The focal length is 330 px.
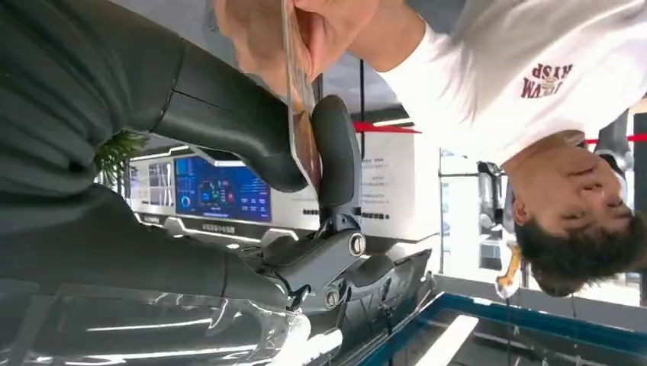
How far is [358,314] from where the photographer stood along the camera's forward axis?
246.8 cm

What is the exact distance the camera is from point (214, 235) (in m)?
6.052
